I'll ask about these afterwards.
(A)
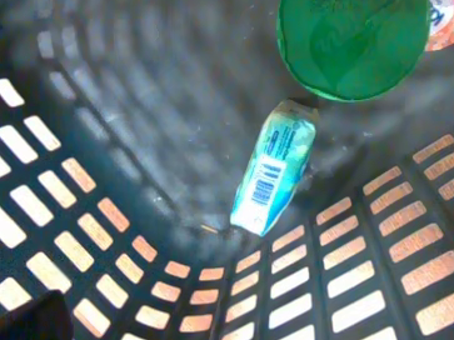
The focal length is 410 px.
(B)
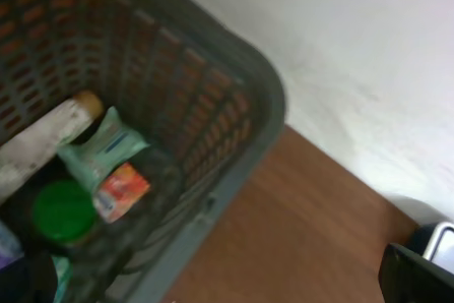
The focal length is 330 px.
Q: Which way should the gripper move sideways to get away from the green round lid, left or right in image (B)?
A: Right.
